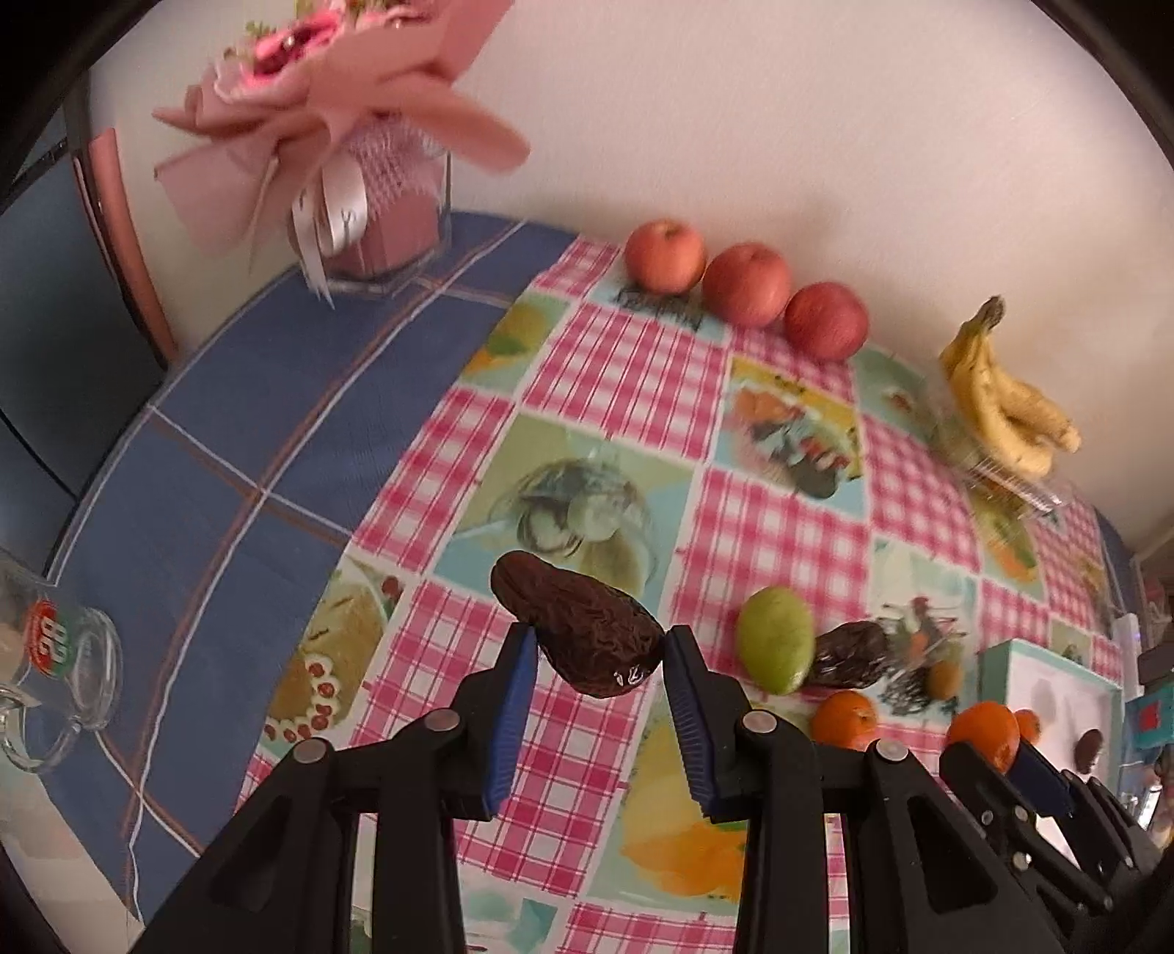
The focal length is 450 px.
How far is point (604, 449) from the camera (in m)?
0.268
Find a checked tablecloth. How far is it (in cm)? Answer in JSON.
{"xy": [624, 382], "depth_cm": 29.4}
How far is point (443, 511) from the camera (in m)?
0.236
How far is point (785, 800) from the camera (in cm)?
5.3
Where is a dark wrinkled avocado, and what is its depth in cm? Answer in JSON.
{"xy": [574, 624], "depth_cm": 12.0}
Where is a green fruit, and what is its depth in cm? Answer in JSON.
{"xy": [776, 641], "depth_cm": 19.1}
